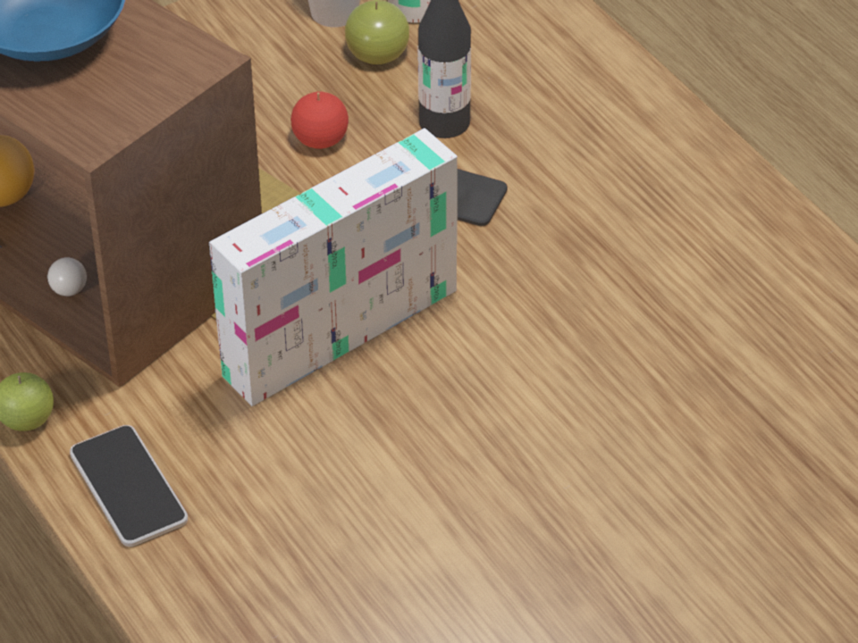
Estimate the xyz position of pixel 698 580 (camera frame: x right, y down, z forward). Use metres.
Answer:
(0.264, 0.254, 2.524)

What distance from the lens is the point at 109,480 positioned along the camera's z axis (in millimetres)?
2605

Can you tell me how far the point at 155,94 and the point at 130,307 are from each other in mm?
232

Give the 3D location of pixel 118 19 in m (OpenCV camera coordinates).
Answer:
(-0.318, -0.310, 2.634)

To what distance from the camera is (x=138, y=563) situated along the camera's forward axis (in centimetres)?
254.1

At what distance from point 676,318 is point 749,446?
0.193 m

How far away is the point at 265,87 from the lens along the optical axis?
302.9 centimetres

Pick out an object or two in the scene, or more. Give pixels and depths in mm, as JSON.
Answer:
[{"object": "ball", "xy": [67, 276], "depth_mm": 2749}]

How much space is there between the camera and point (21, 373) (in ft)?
8.680

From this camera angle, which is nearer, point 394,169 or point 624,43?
point 394,169

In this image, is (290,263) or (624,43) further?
(624,43)

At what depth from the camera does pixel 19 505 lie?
3.390m

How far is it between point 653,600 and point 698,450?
0.659 feet

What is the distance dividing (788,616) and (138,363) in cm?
72.9

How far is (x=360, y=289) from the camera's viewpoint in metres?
2.683

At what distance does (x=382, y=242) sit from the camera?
265.8cm

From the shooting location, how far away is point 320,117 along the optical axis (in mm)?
2912
